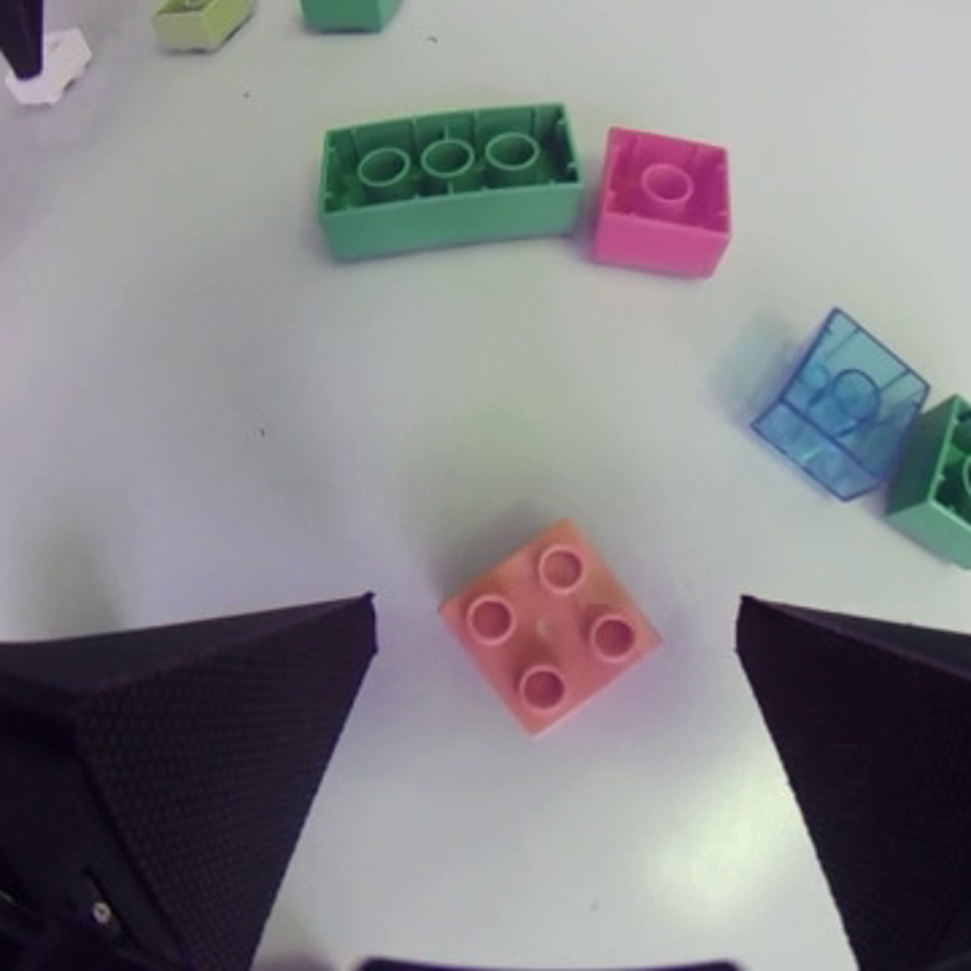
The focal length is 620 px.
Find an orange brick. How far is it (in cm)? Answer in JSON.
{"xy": [551, 627], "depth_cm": 10.9}
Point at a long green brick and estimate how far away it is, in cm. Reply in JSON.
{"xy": [446, 184], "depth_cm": 13.7}
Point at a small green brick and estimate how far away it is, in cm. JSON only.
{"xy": [964, 484], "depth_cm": 12.4}
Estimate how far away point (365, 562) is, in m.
0.13
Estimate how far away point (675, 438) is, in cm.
14.3
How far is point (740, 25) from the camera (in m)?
0.19
